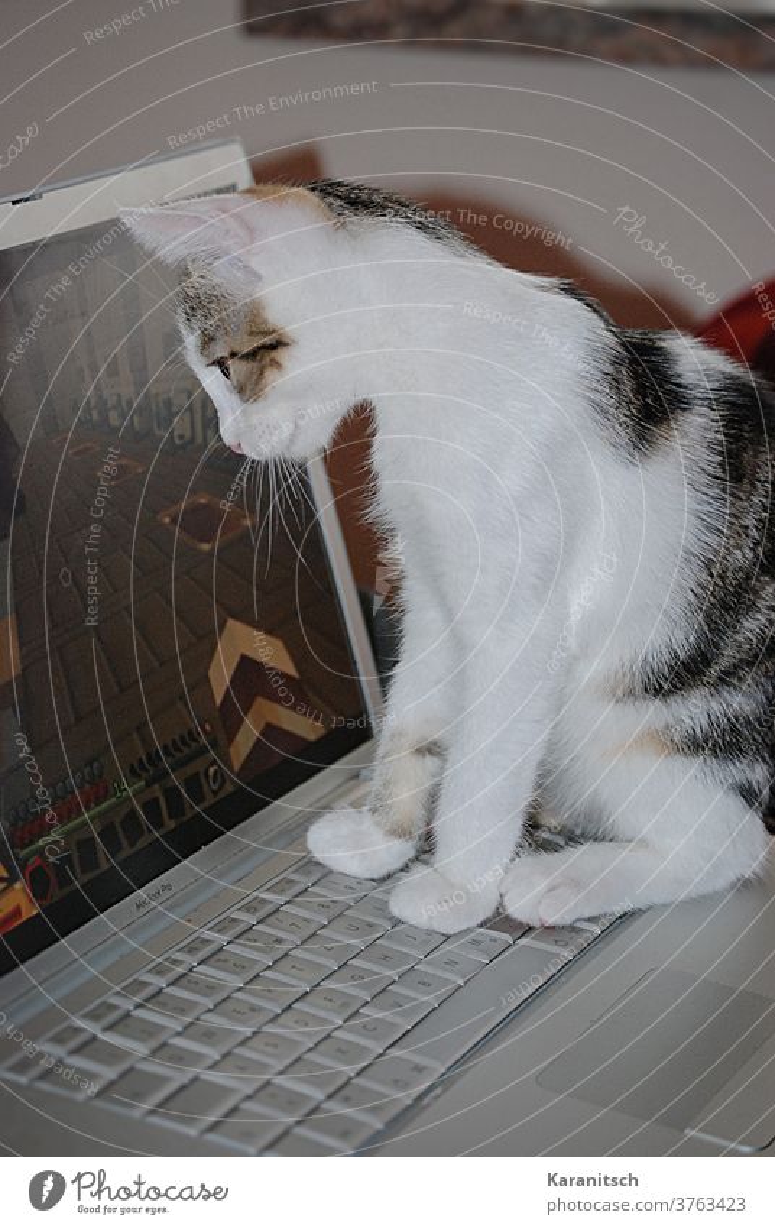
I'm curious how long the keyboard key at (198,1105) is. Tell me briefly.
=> 1.7 cm, roughly.
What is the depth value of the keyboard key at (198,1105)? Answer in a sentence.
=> Its depth is about 39.6 cm.
